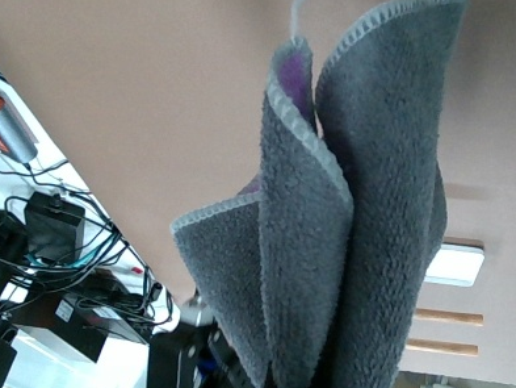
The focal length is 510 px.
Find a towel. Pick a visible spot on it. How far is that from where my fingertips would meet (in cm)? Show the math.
Where the fingertips would meet: at (296, 384), depth ≈ 16.4 cm
Towel: at (328, 242), depth ≈ 13.9 cm
Forward = object depth − fingertip depth = 13.9 − 16.4 = -2.5 cm
Right of the fingertips ≈ 1.0 cm
Down from the fingertips ≈ -4.8 cm
Total distance = √(forward² + right² + down²) = √((-2.5)² + 1.0² + (-4.8)²) = 5.5 cm
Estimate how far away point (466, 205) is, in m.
0.592
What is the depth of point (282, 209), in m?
0.137
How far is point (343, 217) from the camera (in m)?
0.140
